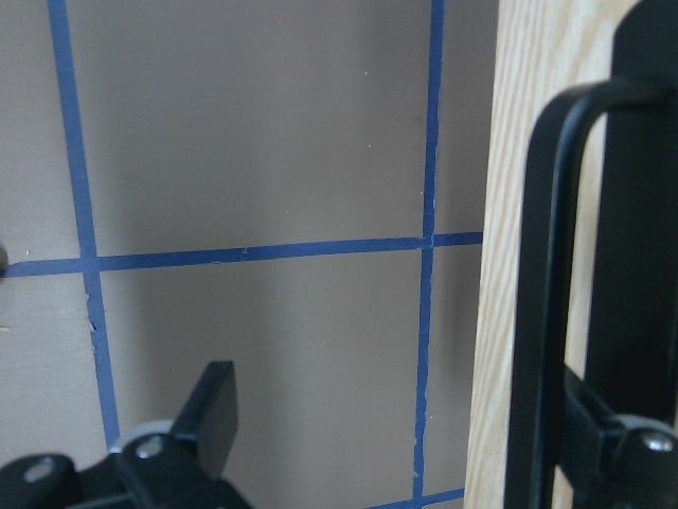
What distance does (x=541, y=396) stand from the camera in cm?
12.1

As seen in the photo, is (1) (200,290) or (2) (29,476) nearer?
(2) (29,476)

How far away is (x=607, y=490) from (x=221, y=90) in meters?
0.306

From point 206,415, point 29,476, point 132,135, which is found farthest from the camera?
point 132,135

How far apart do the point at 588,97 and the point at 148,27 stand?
276 mm

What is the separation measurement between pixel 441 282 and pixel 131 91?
258mm

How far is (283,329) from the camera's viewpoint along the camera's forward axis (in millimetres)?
371

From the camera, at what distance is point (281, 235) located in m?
0.353

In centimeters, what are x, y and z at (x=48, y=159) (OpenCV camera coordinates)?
(-18.4, -5.7, 30.4)

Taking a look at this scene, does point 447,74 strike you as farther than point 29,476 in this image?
Yes

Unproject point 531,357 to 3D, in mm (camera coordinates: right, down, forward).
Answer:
(46, 26, 123)

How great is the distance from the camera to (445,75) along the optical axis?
356 mm

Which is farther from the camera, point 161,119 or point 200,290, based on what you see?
point 200,290

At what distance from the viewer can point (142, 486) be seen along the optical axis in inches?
3.43

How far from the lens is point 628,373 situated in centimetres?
14.0

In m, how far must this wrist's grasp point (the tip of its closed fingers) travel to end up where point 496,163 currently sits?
0.105

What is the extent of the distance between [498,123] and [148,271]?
0.246m

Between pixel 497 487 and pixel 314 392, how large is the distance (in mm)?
183

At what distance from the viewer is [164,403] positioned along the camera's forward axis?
1.185 ft

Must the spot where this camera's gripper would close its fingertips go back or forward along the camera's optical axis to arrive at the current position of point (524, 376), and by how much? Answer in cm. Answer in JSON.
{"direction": "back", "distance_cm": 3.3}

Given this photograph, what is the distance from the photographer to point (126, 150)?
1.032 feet

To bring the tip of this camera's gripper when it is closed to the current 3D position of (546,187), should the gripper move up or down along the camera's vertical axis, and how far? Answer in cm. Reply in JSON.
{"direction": "up", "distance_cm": 5.4}

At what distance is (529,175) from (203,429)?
9.8 centimetres

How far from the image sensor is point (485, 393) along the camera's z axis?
23.8 cm

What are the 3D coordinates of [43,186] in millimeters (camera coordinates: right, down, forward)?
(-189, -41, 307)

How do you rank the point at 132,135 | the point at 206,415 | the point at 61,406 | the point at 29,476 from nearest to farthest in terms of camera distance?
the point at 29,476 < the point at 206,415 < the point at 132,135 < the point at 61,406

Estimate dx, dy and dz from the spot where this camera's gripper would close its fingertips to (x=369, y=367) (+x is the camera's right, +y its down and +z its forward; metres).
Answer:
(0.006, 0.053, 0.238)
